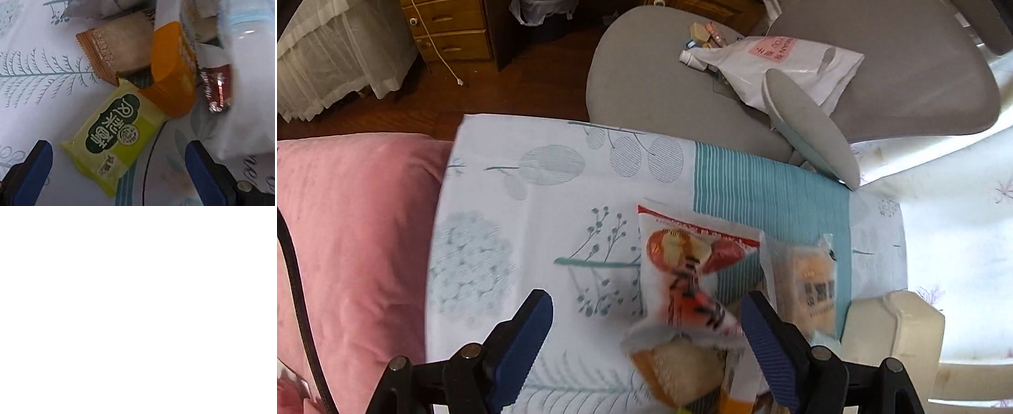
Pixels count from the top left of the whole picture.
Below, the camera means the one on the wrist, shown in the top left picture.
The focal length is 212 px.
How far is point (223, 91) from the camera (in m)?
0.13
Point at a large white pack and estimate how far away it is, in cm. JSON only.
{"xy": [273, 62], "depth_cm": 6.7}
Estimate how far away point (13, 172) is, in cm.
8.3
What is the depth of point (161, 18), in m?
0.13
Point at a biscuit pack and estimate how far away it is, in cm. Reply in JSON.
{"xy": [117, 45], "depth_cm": 16.6}
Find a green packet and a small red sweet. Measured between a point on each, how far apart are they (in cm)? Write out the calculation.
Green packet: pixel (114, 131), depth ≈ 13.1 cm
Small red sweet: pixel (217, 86), depth ≈ 13.3 cm
Difference in the image plane ≈ 7.6 cm
Depth difference = 13.3 − 13.1 = 0.2 cm
Total distance = √(difference in the image plane² + depth difference²) = √(7.6² + 0.2²) = 7.6 cm
